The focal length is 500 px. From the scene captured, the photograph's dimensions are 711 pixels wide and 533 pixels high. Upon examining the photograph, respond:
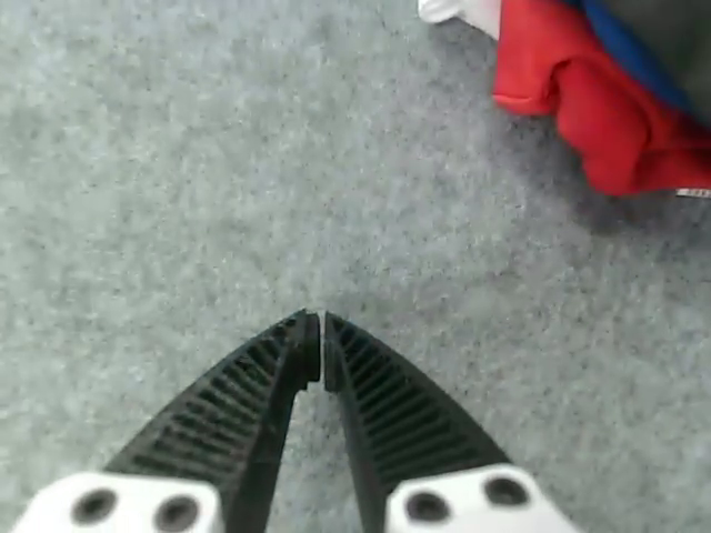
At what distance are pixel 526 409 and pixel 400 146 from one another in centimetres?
8.1

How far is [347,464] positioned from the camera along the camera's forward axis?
0.437 ft

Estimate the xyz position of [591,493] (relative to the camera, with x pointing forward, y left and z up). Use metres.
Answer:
(0.140, -0.067, -0.064)

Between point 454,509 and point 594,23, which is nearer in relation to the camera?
point 454,509

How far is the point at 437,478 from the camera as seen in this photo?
0.255 feet

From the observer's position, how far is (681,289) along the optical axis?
5.76 inches

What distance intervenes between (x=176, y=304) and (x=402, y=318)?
6.0 cm

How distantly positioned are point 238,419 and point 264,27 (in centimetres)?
10.4

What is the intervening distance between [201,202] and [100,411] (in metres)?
0.059

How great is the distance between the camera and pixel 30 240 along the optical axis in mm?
130

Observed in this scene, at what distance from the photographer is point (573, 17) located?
10.3 centimetres

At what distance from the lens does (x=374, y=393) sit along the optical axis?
0.332 ft

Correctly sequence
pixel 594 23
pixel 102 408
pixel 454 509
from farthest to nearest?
1. pixel 102 408
2. pixel 594 23
3. pixel 454 509

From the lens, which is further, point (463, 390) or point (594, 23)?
point (463, 390)

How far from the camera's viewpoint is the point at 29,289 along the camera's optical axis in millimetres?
129

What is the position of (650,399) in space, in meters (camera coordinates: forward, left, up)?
(0.143, -0.085, -0.039)

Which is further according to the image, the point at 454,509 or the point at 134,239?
the point at 134,239

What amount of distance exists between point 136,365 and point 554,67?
0.123 metres

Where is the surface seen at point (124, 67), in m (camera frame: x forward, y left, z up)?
(0.135, 0.060, 0.052)

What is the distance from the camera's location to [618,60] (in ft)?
0.335

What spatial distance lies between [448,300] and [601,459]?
0.202 ft

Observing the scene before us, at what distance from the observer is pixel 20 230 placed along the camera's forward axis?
130 mm

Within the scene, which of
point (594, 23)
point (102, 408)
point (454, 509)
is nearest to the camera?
point (454, 509)
